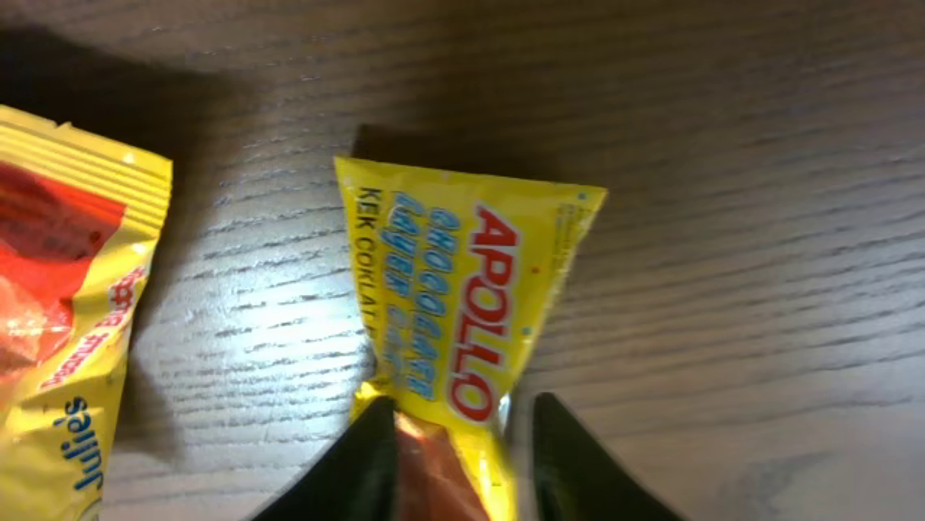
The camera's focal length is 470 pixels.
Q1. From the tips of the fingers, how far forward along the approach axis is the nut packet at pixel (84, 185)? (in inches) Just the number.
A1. 0.2

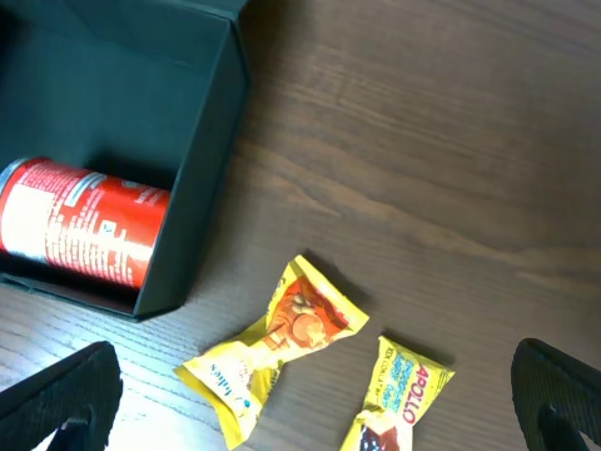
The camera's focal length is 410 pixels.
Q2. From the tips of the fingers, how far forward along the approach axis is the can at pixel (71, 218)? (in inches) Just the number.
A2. 5.4

